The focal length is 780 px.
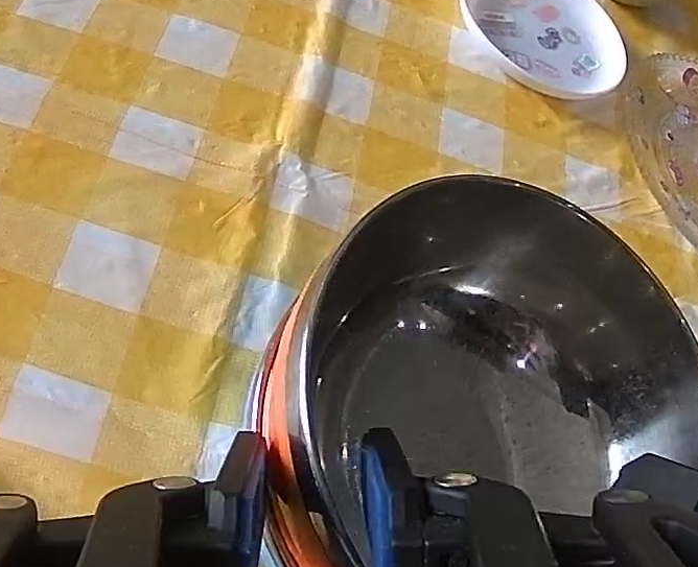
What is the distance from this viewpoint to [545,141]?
0.35 metres

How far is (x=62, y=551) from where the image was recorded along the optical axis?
0.288ft

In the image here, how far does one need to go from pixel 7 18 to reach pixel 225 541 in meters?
0.27

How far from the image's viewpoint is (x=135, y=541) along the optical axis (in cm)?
8.5

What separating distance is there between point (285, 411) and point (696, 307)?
0.26 metres

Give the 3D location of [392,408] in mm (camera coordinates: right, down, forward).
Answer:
(11, 31, 189)

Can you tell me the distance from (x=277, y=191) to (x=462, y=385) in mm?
122

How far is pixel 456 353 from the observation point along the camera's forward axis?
20.3cm

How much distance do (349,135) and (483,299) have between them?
0.13 meters

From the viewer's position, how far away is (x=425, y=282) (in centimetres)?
20.2

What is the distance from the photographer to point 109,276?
0.25 metres

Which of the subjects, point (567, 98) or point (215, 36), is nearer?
point (215, 36)

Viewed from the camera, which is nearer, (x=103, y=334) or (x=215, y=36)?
(x=103, y=334)

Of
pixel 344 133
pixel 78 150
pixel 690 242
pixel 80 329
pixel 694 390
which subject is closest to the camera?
pixel 694 390

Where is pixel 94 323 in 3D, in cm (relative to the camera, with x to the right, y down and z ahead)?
(-8.3, 1.3, 24.5)

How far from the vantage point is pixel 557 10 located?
0.40 metres

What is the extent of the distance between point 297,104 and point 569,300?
15.4 cm

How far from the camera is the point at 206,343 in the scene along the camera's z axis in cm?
25.6

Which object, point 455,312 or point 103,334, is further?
point 103,334

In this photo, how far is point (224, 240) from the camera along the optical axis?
0.28 metres

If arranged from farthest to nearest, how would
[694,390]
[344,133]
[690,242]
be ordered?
[690,242] > [344,133] > [694,390]

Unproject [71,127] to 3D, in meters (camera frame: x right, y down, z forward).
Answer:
(-0.103, -0.058, 0.274)
